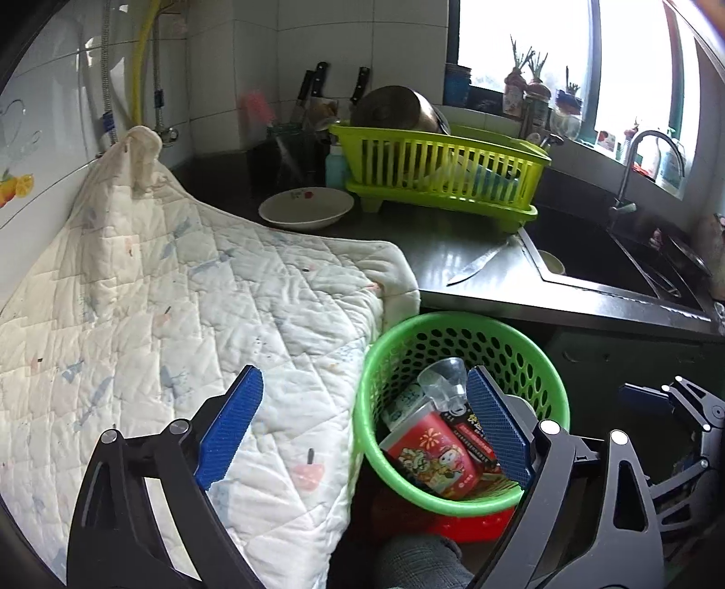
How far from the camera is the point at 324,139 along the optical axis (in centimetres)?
64.5

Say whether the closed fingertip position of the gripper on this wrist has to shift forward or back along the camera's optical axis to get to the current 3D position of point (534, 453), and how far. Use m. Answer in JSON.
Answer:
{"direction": "back", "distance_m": 0.070}

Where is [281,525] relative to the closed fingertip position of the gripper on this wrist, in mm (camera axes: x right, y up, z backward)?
(-63, -141, -19)

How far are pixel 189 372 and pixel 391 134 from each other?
0.460 metres

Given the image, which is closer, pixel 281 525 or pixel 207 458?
pixel 207 458

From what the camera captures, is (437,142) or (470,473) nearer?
(470,473)

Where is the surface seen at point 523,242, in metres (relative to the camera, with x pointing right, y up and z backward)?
(0.321, 0.102, -0.496)

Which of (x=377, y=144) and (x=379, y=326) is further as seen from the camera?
(x=377, y=144)

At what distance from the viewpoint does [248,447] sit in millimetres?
196

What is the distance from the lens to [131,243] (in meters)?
0.340

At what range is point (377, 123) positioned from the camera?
17.84 inches

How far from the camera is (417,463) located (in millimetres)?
265

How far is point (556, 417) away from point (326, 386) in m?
0.282

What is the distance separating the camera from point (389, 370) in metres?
0.375

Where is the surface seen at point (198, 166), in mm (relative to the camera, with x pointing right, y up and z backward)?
(-437, 333, -586)

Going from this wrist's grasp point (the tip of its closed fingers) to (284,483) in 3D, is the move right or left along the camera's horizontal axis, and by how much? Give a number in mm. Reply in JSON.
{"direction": "left", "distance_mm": 63}

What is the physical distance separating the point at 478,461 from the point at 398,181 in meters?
0.470

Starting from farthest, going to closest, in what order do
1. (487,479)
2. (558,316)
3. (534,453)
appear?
(558,316) → (487,479) → (534,453)

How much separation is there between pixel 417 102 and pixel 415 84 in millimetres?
285

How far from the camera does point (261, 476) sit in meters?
0.178

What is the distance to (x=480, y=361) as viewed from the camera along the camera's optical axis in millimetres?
403

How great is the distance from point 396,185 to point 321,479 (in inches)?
18.89

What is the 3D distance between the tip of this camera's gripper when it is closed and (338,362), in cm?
14.8

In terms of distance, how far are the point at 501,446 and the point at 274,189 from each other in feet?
2.366

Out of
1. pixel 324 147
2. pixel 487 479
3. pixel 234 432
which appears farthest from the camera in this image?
pixel 324 147

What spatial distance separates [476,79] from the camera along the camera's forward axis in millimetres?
613

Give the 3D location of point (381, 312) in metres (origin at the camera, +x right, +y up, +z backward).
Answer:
(0.022, -0.025, -0.360)
